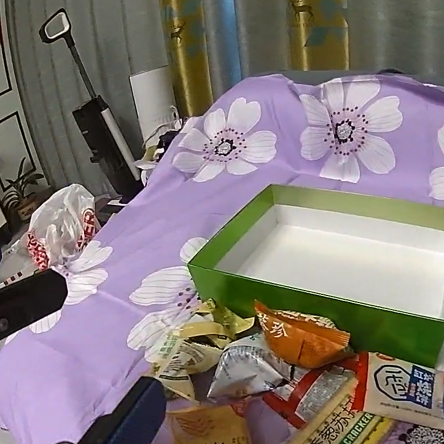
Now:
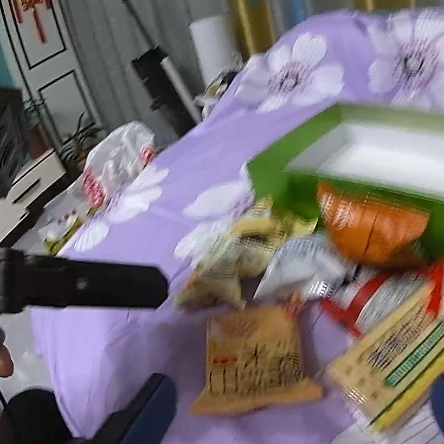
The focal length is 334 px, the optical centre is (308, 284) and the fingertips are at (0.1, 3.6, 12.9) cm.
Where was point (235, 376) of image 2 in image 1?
out of view
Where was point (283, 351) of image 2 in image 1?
out of view
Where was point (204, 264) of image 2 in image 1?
[160, 365]
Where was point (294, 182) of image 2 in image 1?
[232, 281]
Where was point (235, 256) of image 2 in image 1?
[186, 358]
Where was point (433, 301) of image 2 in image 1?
[358, 395]
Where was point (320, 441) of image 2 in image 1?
out of view
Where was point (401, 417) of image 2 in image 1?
out of view
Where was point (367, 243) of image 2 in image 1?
[299, 353]
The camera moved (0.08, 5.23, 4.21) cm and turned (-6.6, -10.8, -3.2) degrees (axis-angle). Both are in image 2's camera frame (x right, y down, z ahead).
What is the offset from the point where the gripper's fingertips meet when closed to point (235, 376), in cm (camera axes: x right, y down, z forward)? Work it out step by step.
Match in image 1: out of view, so can't triangulate
Estimated depth ≈ 19.5 cm
Right of the camera ≈ -4.5 cm
Down from the camera ≈ 5.6 cm
Offset = (right, down, depth) - fingertips = (-4.5, 5.6, 19.5) - (0.1, 3.6, 12.9) = (-4.6, 2.0, 6.6) cm
Between the fingers? no
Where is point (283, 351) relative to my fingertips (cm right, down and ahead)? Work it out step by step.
Match in image 1: out of view, so can't triangulate
Estimated depth ≈ 20.6 cm
Right of the camera = (x - centre x) · depth / focal length = (283 - 308) · 20.6 / 334 = -1.5 cm
Down from the camera = (y - centre y) · depth / focal length = (351 - 284) · 20.6 / 334 = 4.1 cm
Offset = (right, down, depth) - fingertips = (-1.5, 4.1, 20.6) - (0.1, 3.6, 12.9) = (-1.6, 0.5, 7.7) cm
Between the fingers? no
